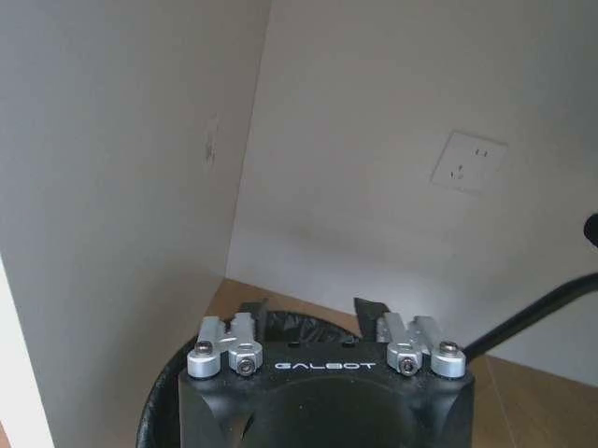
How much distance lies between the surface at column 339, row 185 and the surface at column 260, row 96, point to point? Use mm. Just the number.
181
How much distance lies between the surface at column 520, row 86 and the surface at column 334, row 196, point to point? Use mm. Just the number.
295
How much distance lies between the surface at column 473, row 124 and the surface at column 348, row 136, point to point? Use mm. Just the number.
172
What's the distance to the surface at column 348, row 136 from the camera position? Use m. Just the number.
0.540
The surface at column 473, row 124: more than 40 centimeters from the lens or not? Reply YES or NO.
YES.
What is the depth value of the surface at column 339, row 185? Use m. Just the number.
0.583
